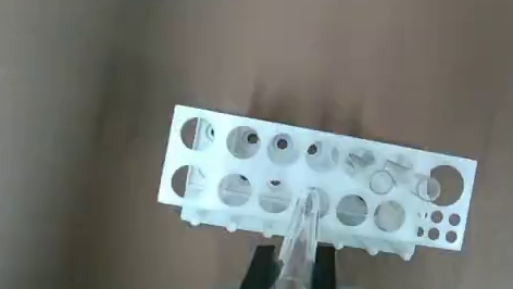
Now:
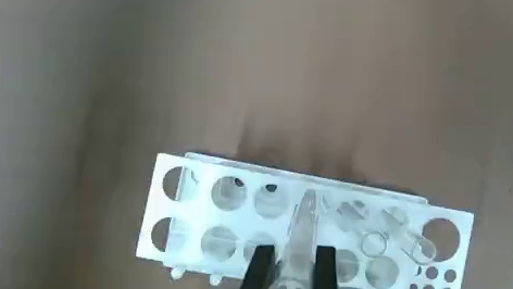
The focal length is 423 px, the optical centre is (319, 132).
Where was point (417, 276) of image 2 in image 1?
[423, 220]
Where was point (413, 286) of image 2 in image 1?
[419, 229]
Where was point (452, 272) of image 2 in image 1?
[456, 216]
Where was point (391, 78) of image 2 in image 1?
[396, 36]
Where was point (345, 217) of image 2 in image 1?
[353, 165]
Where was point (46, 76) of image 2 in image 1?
[66, 38]
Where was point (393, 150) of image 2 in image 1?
[399, 105]
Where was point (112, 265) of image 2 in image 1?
[134, 216]
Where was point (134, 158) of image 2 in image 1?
[152, 115]
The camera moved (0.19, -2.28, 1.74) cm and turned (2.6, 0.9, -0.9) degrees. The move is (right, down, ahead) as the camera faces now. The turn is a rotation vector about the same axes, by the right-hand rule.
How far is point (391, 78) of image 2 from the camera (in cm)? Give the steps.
In image 1: (396, 36)
Lens distortion: small
Corrected for the turn = (396, 36) rotated by (-2.6, -0.9, 0.9) degrees = (390, 57)
Parallax in y = 57 - 78 = -21 px
Pixels from centre = 57 - 132 = -75 px
Depth = (focal length · move down - pixels from centre · move ahead) / parallax = (423 · (-2.28) - (-75) · 1.74) / (-21) = (-964.44 - (-130.5)) / (-21) = -833.94 / (-21) = 39.7 cm
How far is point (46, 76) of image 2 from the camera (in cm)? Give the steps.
In image 1: (66, 38)
Lens distortion: small
Corrected for the turn = (66, 38) rotated by (-2.6, -0.9, 0.9) degrees = (61, 53)
Parallax in y = 53 - 76 = -23 px
Pixels from centre = 53 - 132 = -79 px
Depth = (focal length · move down - pixels from centre · move ahead) / parallax = (423 · (-2.28) - (-79) · 1.74) / (-23) = (-964.44 - (-137.46)) / (-23) = -826.98 / (-23) = 36.0 cm
